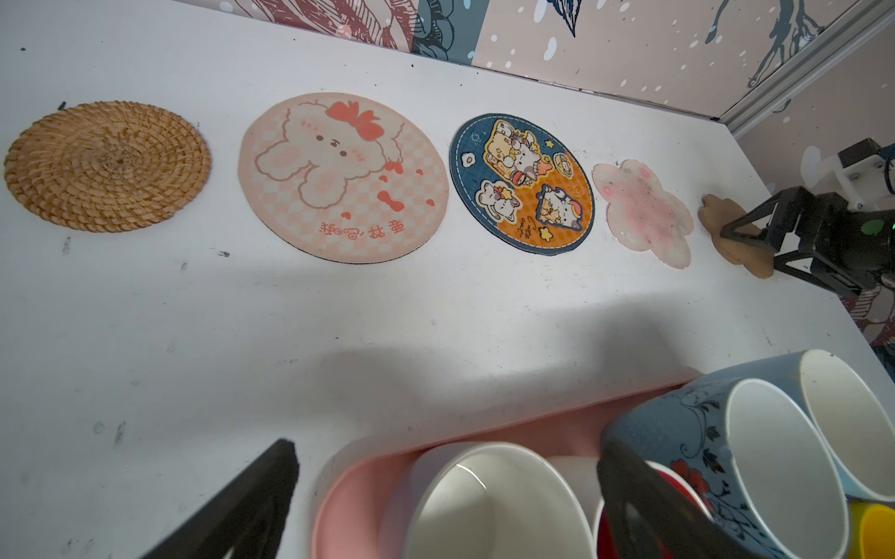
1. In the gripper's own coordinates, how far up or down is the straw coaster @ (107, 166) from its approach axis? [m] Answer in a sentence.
For the arm to point straight at the straw coaster @ (107, 166), its up/down shift in the gripper frame is 0.052 metres up.
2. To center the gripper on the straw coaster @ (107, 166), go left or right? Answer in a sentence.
Horizontally, the straw coaster @ (107, 166) is offset from the gripper to the left.
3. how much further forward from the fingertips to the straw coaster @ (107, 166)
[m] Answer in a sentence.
The forward distance from the fingertips along the tool axis to the straw coaster @ (107, 166) is 0.164 metres.
